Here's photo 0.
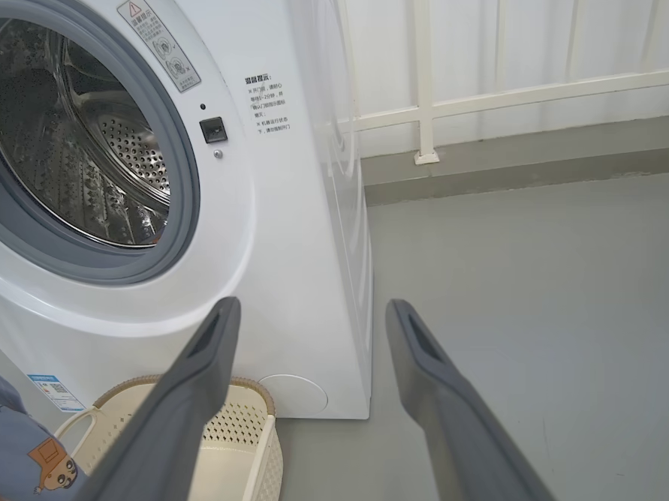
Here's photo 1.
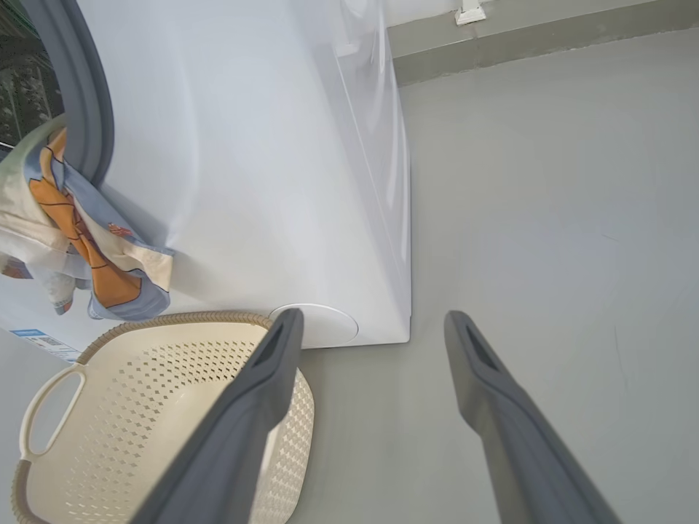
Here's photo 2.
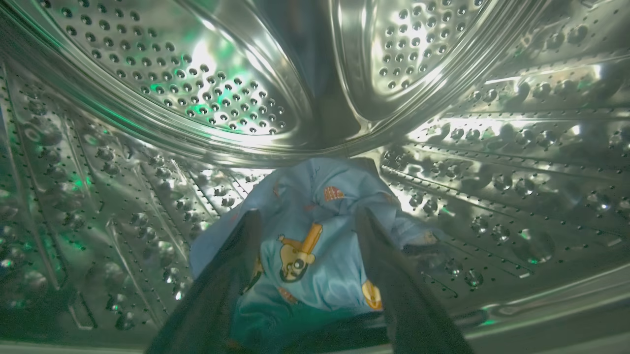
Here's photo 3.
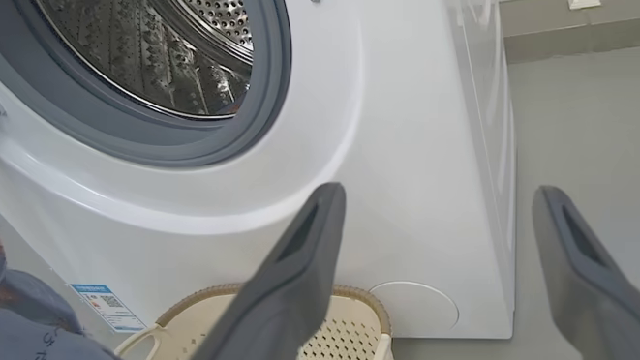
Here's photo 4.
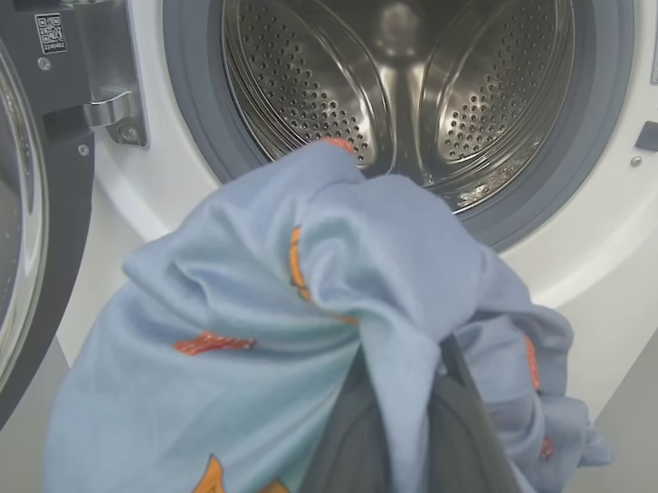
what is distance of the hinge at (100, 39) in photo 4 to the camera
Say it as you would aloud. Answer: twelve inches
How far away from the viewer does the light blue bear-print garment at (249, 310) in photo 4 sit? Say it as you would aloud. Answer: four inches
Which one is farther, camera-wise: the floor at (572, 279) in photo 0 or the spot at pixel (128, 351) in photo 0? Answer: the floor at (572, 279) in photo 0
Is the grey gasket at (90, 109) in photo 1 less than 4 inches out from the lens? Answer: no
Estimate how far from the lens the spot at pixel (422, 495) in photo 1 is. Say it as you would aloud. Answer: fourteen inches
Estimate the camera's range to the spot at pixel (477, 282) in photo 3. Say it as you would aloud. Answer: nineteen inches
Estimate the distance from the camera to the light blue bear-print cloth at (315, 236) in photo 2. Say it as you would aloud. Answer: eight inches
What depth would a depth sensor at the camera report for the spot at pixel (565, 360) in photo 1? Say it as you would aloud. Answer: fifteen inches
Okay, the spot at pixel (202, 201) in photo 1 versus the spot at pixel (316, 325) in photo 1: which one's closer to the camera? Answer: the spot at pixel (202, 201) in photo 1
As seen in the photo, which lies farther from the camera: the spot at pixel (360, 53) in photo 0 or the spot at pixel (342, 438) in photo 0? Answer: the spot at pixel (360, 53) in photo 0
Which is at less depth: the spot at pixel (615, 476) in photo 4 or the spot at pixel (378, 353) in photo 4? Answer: the spot at pixel (378, 353) in photo 4
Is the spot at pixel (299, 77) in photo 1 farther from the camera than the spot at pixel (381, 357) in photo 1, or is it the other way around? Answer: the spot at pixel (381, 357) in photo 1
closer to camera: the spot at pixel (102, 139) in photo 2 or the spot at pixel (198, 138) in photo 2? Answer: the spot at pixel (102, 139) in photo 2
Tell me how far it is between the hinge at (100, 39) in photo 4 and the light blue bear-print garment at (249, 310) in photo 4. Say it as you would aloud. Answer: twelve inches
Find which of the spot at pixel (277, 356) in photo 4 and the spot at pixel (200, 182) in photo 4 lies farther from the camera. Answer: the spot at pixel (200, 182) in photo 4
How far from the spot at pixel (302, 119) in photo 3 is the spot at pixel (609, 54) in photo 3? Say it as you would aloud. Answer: thirty-two inches
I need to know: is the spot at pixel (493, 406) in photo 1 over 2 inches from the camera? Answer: yes
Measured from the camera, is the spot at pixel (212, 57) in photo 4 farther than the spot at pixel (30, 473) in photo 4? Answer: no
